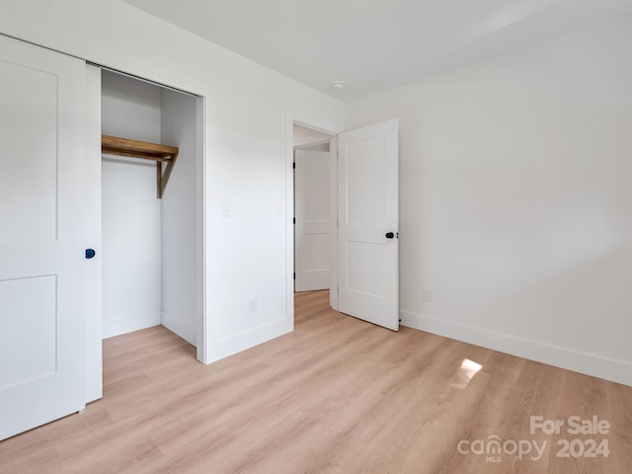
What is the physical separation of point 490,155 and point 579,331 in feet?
4.89

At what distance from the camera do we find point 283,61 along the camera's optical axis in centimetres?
252

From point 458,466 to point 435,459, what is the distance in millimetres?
95

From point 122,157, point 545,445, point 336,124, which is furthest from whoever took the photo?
point 336,124

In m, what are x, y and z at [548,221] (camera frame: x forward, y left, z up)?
(2.25, -1.77, 0.12)

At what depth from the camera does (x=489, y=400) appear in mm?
1801

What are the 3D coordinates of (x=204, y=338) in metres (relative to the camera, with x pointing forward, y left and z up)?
(2.24, 0.84, -0.77)

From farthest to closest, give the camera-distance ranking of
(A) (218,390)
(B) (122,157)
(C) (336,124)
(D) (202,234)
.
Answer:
(C) (336,124) > (B) (122,157) > (D) (202,234) > (A) (218,390)

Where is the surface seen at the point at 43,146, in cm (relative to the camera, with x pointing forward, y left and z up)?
(156, 144, 48)

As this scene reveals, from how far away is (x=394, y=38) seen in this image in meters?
2.18

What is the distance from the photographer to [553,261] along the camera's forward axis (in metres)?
2.23

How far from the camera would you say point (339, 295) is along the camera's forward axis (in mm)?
3465

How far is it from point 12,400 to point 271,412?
130 cm

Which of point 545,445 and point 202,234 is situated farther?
point 202,234

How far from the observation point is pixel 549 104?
7.29ft

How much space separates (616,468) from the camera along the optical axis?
4.33 feet

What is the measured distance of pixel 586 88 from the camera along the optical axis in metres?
2.09

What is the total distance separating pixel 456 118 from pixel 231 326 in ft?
8.82

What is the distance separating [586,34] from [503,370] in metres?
2.46

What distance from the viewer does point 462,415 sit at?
167 cm

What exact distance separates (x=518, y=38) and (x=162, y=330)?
3920 mm

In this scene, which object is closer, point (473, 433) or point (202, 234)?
point (473, 433)
